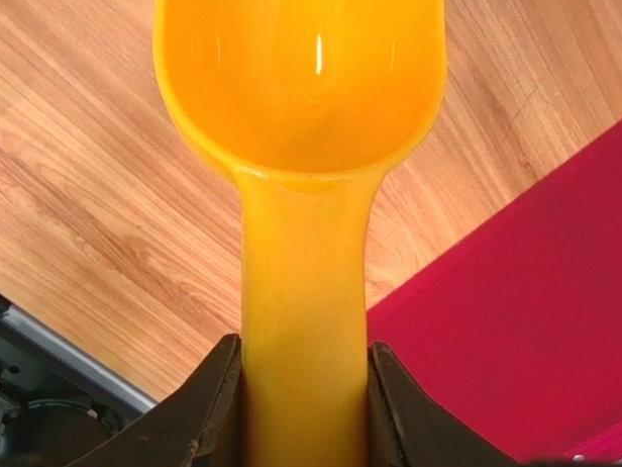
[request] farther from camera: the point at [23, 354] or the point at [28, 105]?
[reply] point at [23, 354]
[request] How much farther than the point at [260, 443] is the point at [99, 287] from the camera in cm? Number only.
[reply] 24.5
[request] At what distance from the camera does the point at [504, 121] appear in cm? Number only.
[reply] 32.1
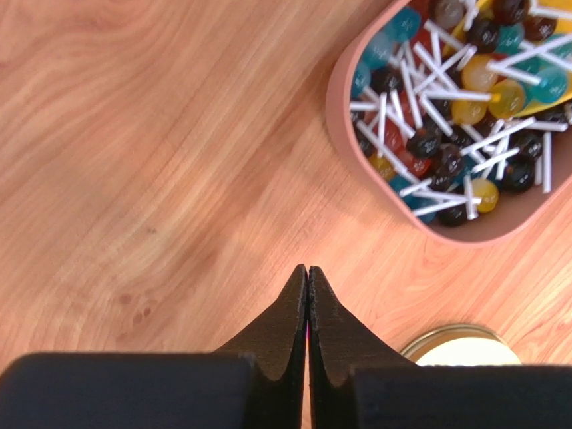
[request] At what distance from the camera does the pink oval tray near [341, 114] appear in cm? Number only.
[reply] 17.3
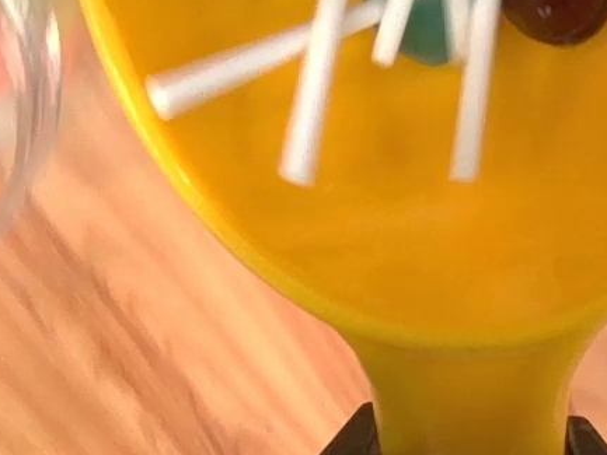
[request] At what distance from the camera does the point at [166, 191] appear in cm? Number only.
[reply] 22.1
